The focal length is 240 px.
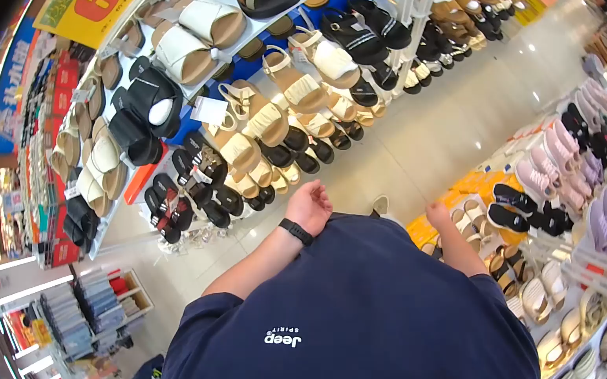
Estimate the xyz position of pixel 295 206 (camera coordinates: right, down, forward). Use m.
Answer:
(-0.015, 0.032, 0.446)

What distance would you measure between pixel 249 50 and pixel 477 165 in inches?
62.32

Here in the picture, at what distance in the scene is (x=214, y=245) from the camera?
1911 millimetres

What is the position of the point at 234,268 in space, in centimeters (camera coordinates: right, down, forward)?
(-12.6, 14.0, 40.8)

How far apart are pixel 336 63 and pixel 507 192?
911mm

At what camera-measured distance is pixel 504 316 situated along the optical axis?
18.9cm

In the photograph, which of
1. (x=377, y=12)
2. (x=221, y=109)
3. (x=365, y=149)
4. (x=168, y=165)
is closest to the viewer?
(x=221, y=109)

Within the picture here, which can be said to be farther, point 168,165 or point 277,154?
point 277,154

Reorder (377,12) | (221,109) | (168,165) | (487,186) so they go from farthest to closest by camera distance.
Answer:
(487,186)
(168,165)
(377,12)
(221,109)

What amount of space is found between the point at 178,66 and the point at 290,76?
0.378 m

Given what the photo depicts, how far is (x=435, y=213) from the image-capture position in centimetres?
68.1

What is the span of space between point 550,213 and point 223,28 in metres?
1.423

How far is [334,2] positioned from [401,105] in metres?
1.088

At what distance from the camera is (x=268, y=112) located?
62.9 centimetres

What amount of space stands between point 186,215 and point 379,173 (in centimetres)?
125.5

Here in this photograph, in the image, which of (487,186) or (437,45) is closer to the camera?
(437,45)

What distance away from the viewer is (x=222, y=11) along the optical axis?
307mm

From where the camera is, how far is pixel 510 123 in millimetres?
1288

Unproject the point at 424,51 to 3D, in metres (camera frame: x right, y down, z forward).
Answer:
(0.535, -0.664, 0.887)

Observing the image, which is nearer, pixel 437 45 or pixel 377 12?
pixel 377 12

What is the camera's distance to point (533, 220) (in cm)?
74.9

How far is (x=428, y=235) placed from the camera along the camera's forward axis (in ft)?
3.631

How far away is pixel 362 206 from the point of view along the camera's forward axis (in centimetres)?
162.5
